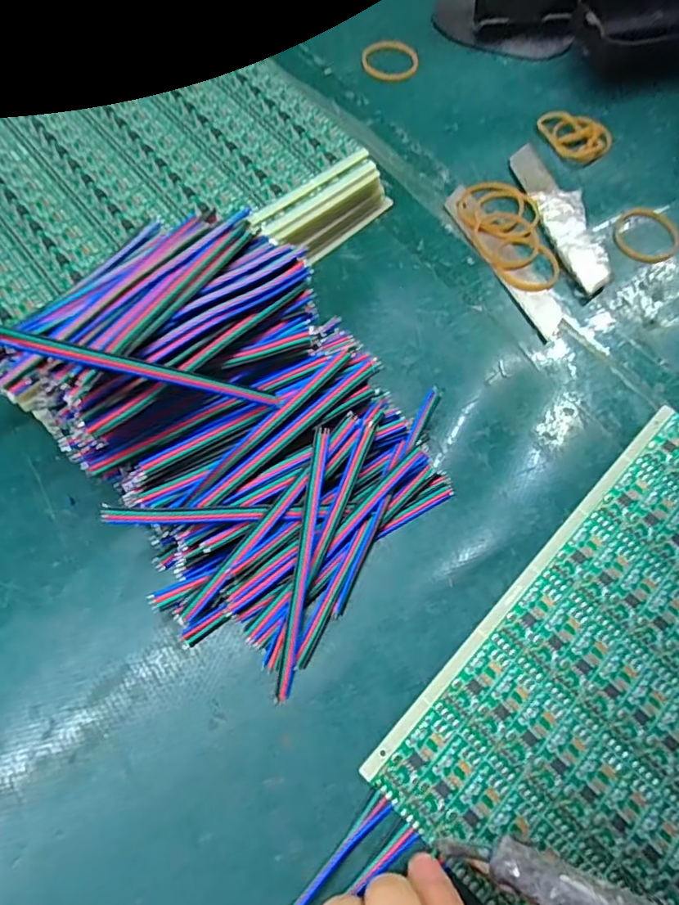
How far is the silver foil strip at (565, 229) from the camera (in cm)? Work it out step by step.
Edge pixels: (526, 144), (603, 287)
True span ≈ 8.3 cm
Apparent span = √((603 - 526)² + (287 - 144)²) = 162 px
Focal length ≈ 590 px
Depth = focal length × true span / apparent span = 590 × 8.3 / 162 = 30.2 cm
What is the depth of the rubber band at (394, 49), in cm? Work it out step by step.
Edge pixels: (361, 61), (419, 61)
True span ≈ 3.4 cm
Apparent span = 419 - 361 = 58 px
Depth = focal length × true span / apparent span = 590 × 3.4 / 58 = 34.6 cm
